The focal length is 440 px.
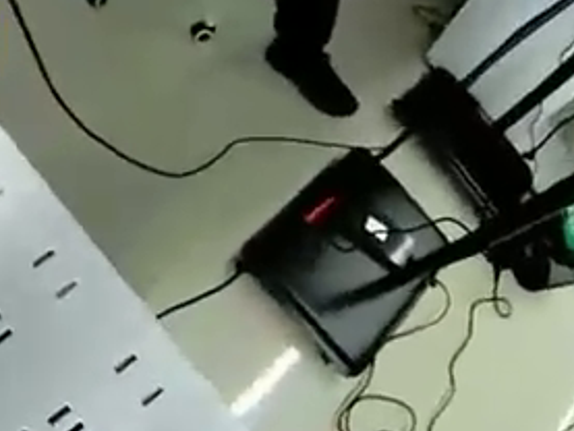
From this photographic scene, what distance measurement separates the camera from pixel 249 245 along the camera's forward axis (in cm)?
94.1

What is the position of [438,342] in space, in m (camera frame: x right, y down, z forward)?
(0.396, 0.292, 1.028)

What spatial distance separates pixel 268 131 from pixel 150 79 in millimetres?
326

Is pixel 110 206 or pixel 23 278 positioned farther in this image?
pixel 110 206

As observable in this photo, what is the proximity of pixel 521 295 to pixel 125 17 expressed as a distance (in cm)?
139.5

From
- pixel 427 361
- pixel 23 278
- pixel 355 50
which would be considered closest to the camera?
pixel 23 278

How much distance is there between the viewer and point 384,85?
4.311 ft

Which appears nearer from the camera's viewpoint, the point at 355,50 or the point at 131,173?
the point at 131,173

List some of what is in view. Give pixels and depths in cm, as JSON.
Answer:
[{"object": "black box", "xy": [357, 262], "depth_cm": 95.0}]

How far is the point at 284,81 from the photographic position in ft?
3.868

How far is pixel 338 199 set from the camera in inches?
39.20

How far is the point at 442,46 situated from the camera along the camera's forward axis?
1342mm

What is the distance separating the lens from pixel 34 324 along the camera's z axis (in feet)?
0.360

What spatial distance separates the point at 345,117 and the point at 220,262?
0.557 m

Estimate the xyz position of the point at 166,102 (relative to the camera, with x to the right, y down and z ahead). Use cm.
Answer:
(-28.2, -28.8, 104.2)

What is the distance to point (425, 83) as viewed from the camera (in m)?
1.328

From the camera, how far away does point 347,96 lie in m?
1.161

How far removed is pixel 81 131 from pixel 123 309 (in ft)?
3.132
